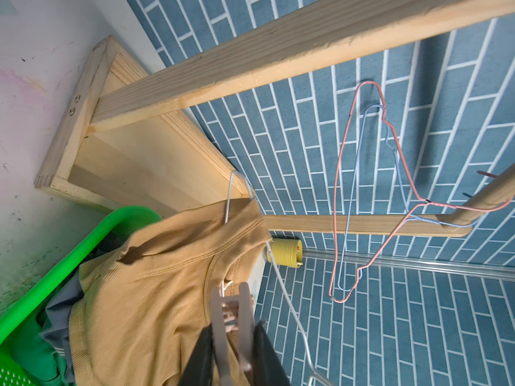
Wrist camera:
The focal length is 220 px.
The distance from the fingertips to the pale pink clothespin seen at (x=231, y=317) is 0.5 in.
